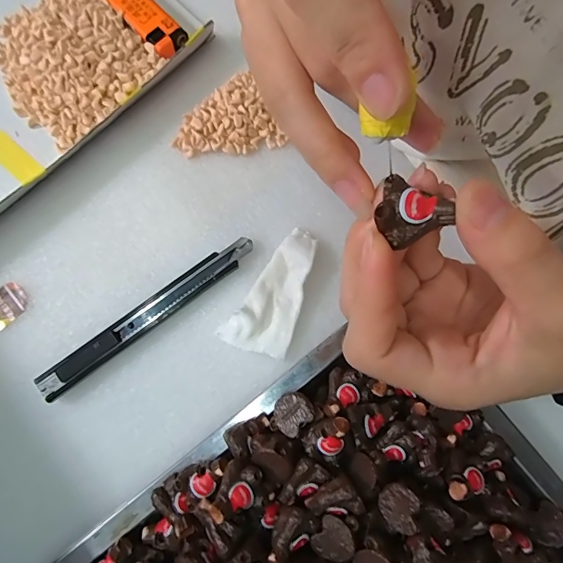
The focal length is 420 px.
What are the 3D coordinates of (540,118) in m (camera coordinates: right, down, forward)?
(0.108, -0.069, 0.174)

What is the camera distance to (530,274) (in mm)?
122

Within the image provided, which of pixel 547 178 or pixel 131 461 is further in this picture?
pixel 131 461

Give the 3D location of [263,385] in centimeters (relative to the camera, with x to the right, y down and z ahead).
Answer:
(-1.0, 5.7, 23.0)

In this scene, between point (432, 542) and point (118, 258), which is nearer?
point (432, 542)

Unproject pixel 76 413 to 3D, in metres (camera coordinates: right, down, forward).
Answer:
(-0.112, 0.072, 0.226)

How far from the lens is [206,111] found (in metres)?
0.252

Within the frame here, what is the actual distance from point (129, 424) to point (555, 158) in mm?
240

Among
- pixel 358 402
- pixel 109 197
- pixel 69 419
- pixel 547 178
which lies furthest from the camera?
pixel 109 197

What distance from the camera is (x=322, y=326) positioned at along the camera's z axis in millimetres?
237

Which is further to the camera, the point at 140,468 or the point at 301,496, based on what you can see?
the point at 140,468

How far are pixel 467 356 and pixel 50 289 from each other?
0.218 m

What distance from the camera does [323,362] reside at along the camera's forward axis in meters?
0.215

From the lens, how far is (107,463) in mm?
221

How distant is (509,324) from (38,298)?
0.774 feet

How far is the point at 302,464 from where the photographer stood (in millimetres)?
188

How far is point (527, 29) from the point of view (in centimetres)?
16.1

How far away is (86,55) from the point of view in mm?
245

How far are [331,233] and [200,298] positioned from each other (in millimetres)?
84

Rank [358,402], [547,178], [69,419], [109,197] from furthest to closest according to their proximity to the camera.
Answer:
[109,197]
[69,419]
[358,402]
[547,178]

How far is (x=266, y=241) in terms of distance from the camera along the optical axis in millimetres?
244

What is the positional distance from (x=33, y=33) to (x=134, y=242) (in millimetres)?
138

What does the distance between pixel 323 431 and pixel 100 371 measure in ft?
0.411
